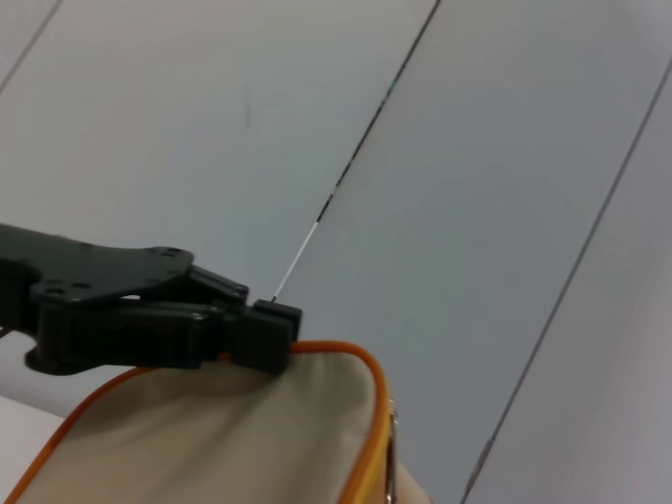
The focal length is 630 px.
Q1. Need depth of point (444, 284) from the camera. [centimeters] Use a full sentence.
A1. The depth of point (444, 284) is 73.9 cm.

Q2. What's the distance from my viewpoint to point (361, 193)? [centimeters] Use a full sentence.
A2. Along the camera's viewing axis, point (361, 193) is 88.7 cm out.

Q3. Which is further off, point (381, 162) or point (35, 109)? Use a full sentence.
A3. Seen from the camera, of point (381, 162) and point (35, 109) the further one is point (381, 162).

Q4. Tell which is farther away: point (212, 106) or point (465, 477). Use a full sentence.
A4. Of point (212, 106) and point (465, 477), the one sitting further away is point (212, 106).

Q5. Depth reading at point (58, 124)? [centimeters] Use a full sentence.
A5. In this image, the depth of point (58, 124) is roughly 72.7 cm.

